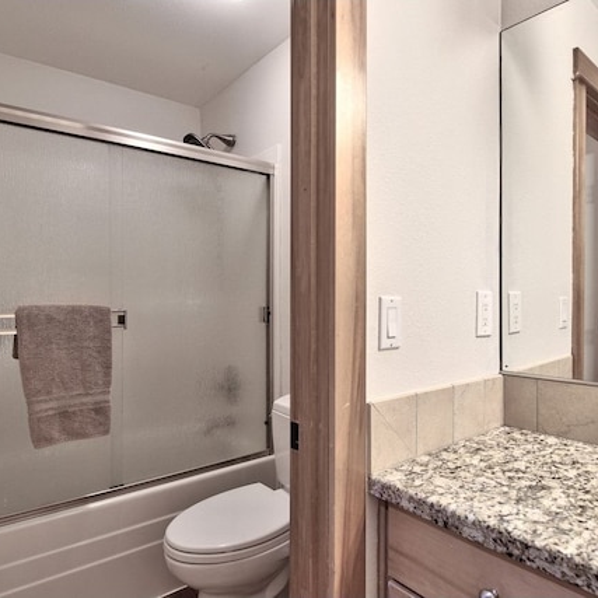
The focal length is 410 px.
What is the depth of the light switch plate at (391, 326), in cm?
80.6
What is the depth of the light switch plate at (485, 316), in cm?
105.4
